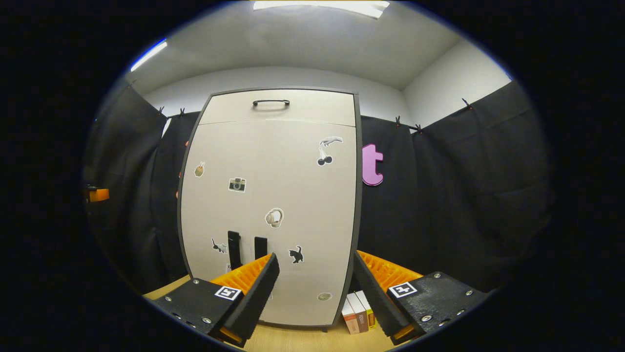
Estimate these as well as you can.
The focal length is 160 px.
### How much distance separates the camera from pixel (x=226, y=227)?
about 327 mm

### Can you tell if the shut shoe cabinet seen at (x=273, y=195) is closer to the camera than pixel (x=324, y=68)?
yes

### Which one is closer to the lens, pixel (x=423, y=105) or pixel (x=302, y=148), in this image?
pixel (x=302, y=148)

### what is distance of pixel (x=218, y=165) to the camera
about 360 mm

### What's the distance to pixel (x=409, y=77) from the camera position?
about 1257 mm

### How much distance separates the camera from pixel (x=348, y=191)?
about 364 mm

### What is the true 3D distance from the shut shoe cabinet seen at (x=273, y=195) to pixel (x=409, y=77)?
about 2194 mm

